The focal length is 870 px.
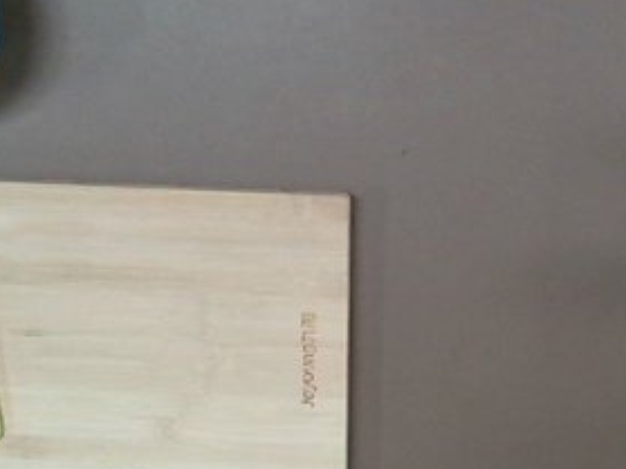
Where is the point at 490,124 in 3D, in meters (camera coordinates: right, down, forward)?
(0.121, -0.075, 0.581)

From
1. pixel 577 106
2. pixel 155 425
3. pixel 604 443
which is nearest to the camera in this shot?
pixel 577 106

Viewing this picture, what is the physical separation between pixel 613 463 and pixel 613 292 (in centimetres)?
13.0

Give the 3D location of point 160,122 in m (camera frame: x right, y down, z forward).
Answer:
(-0.102, -0.077, 0.619)

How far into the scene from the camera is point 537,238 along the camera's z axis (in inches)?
23.30

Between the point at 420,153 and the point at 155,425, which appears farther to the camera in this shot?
the point at 155,425

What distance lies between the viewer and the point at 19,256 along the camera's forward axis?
64.5cm

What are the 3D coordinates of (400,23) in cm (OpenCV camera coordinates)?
(5.9, -14.1, 57.7)

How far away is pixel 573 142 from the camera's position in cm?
57.4

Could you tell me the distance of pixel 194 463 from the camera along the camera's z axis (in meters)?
0.660

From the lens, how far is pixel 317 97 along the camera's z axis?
0.597 metres

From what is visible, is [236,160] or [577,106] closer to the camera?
[577,106]

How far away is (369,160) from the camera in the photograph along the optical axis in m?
0.600

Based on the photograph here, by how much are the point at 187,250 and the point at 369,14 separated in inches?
8.02

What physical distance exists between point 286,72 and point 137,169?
0.407ft

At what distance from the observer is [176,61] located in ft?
1.995

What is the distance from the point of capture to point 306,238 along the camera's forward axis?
0.606 metres

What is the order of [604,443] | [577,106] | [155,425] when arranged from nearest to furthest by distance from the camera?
1. [577,106]
2. [604,443]
3. [155,425]

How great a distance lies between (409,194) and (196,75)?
0.165 meters

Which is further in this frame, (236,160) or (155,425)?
(155,425)

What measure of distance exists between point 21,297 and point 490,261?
329 mm

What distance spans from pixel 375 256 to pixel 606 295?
0.165 meters

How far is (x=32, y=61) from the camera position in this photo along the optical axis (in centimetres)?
62.5
